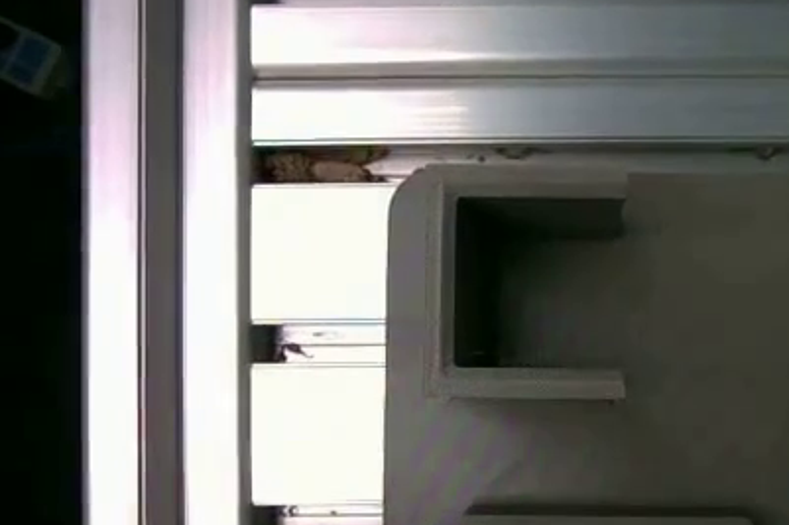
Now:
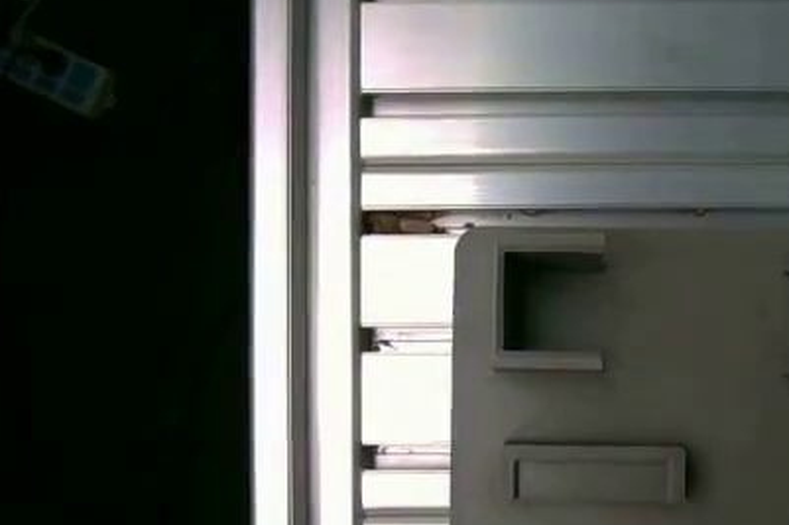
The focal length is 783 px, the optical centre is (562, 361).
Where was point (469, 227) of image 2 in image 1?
[416, 172]
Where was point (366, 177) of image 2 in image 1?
[260, 97]
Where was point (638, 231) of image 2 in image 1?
[677, 177]
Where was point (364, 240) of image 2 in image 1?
[257, 193]
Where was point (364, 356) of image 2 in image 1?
[256, 372]
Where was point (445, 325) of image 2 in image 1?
[382, 323]
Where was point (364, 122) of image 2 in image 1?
[257, 14]
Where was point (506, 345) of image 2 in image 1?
[469, 357]
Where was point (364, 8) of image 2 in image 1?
out of view
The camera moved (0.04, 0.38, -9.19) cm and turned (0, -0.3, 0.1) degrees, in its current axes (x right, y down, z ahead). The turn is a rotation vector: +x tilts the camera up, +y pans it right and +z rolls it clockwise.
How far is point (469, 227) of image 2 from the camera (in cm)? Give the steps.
In image 1: (416, 172)
Lens distortion: small
Without the rotation = (416, 172) rotated by (0, 0.3, -0.1) degrees = (420, 172)
Disparity in y = 172 − 227 = -55 px
Pixels from centre = 172 − 361 = -189 px
Depth = (focal length × move down − pixels from centre × move ahead) / disparity = (783 × 0.38 − (-189) × (-9.19)) / (-55) = (297.54 − 1736.91) / (-55) = -1439.37 / (-55) = 26.2 cm
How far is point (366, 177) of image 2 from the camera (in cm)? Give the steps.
In image 1: (260, 97)
Lens distortion: small
Without the rotation = (260, 97) rotated by (0, 0.3, -0.1) degrees = (264, 98)
Disparity in x = 264 − 366 = -102 px
Pixels from centre = 264 − 562 = -298 px
Depth = (focal length × move right − pixels from centre × move ahead) / disparity = (783 × 0.04 − (-298) × (-9.19)) / (-102) = (31.32 − 2738.62) / (-102) = -2707.3 / (-102) = 26.5 cm
